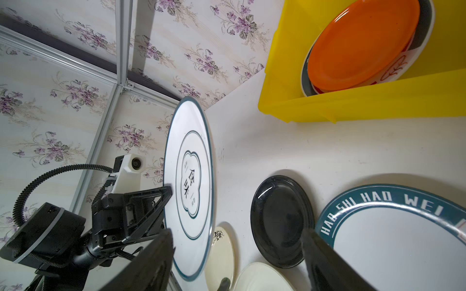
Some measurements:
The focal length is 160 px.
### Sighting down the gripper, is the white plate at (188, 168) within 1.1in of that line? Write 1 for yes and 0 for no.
0

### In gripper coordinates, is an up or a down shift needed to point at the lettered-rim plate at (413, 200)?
down

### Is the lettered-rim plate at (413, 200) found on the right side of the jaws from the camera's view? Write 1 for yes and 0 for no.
1

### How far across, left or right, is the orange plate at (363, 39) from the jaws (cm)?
right by 20.7cm

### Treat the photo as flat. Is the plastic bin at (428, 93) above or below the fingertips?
above

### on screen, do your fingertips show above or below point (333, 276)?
above

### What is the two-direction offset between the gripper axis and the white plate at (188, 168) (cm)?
left by 5.5cm and down by 2.6cm

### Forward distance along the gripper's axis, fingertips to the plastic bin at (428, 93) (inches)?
3.1in

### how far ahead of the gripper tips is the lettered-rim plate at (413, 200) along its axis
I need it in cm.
6.9cm

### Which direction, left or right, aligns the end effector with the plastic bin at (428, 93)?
right

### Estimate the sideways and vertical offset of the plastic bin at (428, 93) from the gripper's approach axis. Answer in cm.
right by 16.5cm and up by 6.2cm

